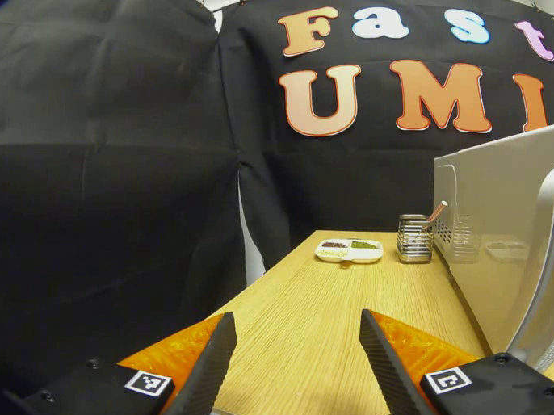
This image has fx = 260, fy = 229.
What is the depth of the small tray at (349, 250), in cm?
64.6
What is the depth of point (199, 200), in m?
0.81
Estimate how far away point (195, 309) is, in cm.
77.7
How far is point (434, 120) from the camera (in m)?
0.77
